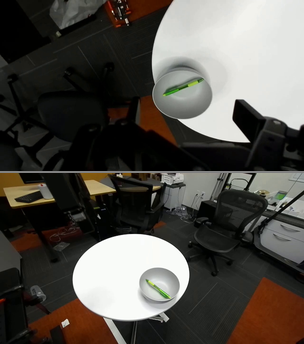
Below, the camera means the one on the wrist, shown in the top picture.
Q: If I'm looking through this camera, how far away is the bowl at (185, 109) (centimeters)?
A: I'd say 54.3 cm.
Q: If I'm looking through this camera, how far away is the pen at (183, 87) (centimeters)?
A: I'd say 52.9 cm.
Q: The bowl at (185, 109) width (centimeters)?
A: Maybe 16.7 cm.
